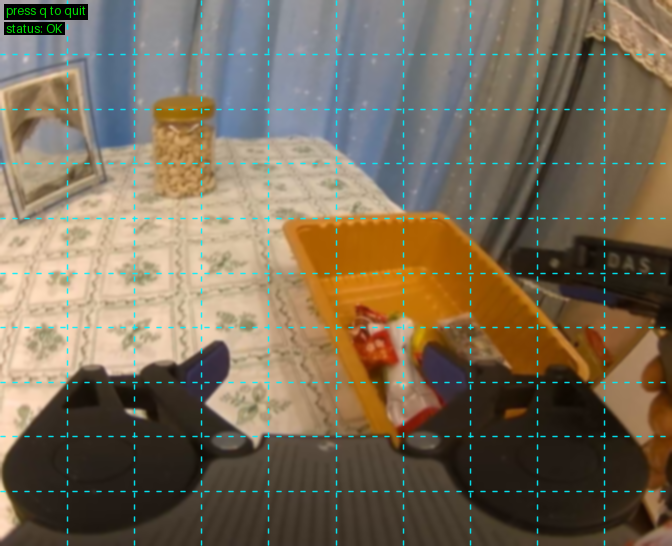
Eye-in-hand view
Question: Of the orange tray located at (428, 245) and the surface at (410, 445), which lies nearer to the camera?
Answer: surface at (410, 445)

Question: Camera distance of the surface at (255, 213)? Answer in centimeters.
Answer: 44.5

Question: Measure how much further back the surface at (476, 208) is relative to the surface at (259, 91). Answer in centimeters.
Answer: 52.3

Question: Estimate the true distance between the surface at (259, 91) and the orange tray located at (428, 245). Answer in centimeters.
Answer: 57.9

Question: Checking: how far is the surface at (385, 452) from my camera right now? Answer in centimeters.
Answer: 5.8

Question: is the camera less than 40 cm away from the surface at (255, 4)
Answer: No.

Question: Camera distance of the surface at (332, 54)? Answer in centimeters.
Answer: 64.8

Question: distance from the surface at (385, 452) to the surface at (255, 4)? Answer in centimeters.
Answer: 83.1

